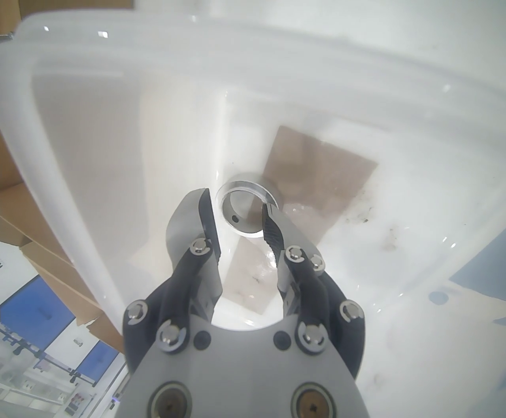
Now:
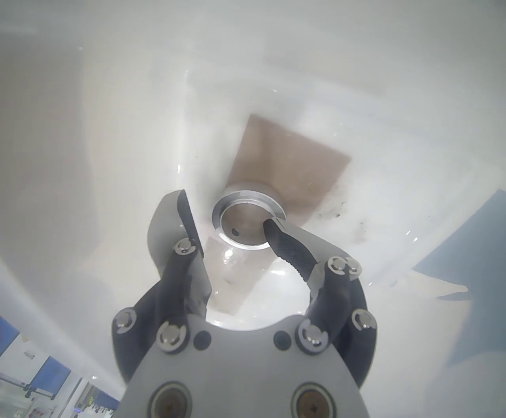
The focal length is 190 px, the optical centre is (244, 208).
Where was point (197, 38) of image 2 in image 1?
[235, 64]
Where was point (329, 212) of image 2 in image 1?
[357, 217]
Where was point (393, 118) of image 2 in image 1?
[420, 125]
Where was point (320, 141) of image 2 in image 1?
[345, 148]
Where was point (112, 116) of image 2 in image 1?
[165, 131]
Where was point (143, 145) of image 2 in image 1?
[188, 154]
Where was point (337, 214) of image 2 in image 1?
[365, 219]
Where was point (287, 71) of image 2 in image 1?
[313, 87]
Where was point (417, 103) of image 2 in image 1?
[444, 110]
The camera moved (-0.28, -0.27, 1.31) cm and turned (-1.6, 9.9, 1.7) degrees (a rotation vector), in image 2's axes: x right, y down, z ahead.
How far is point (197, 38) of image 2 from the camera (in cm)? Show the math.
In image 1: (235, 64)
Lens distortion: too large to triangulate
Depth by eye ≈ 8.6 cm
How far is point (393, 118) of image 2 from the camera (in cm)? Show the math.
In image 1: (420, 125)
Lens distortion: too large to triangulate
Depth by eye ≈ 9.1 cm
